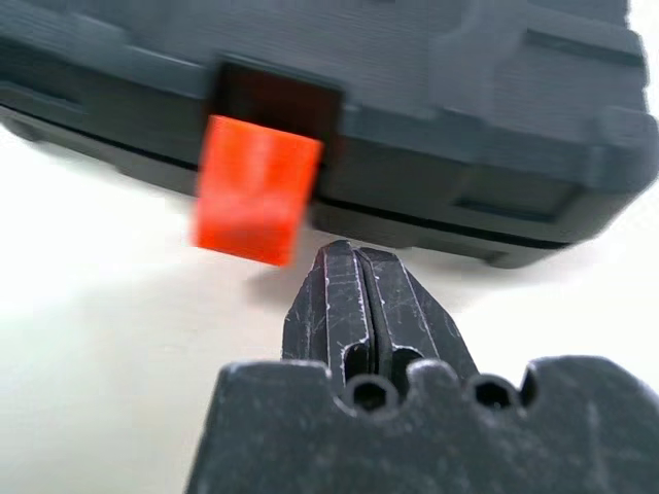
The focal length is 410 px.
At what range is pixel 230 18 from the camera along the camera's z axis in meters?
0.10

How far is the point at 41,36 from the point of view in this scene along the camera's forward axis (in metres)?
0.09

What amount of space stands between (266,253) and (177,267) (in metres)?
0.05

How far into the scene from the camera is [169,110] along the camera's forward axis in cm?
10.0

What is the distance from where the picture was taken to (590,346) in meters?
0.14

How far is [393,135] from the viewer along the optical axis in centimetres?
9.5

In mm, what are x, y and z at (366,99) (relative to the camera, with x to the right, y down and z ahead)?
(9, -33, 94)

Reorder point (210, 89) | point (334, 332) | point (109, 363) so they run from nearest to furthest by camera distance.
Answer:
point (334, 332), point (210, 89), point (109, 363)

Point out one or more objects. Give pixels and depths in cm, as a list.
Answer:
- latch (257, 190): 9.6 cm

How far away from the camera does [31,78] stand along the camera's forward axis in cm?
10.2

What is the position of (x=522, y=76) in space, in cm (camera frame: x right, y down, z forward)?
(5.0, -4.3, 10.4)

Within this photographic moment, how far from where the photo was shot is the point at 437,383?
5.2 centimetres

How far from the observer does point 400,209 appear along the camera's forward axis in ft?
0.38

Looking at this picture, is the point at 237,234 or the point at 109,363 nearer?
the point at 237,234

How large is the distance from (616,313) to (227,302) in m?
0.14

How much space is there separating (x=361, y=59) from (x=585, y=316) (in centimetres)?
11.8

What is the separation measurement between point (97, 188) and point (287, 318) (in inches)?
4.12

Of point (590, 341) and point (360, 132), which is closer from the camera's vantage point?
point (360, 132)
